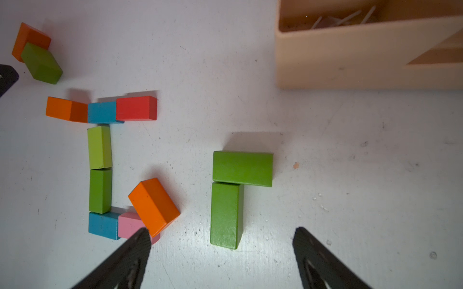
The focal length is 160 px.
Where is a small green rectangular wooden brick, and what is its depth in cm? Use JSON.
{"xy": [237, 167], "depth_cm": 16.3}
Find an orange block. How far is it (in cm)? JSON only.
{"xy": [155, 207], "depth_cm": 19.5}
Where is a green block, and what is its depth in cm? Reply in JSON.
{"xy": [227, 193], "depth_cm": 16.7}
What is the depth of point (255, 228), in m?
0.19
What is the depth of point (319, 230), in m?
0.17
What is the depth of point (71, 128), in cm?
28.8
